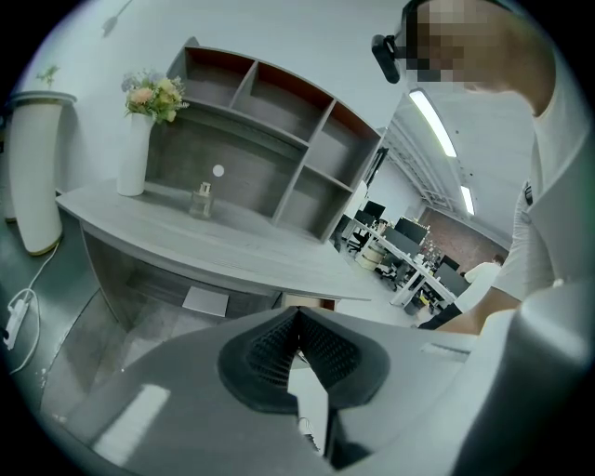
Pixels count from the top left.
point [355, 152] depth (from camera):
0.576 metres.
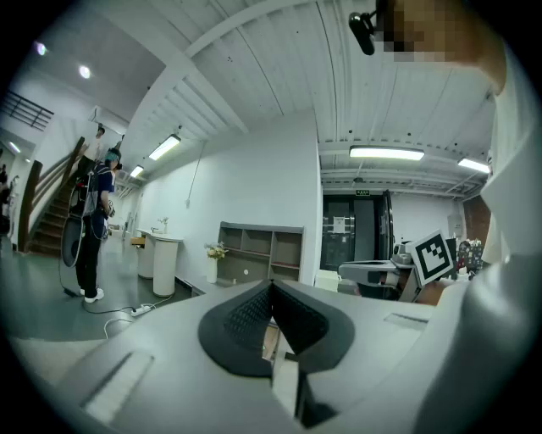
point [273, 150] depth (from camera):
1.378 metres.
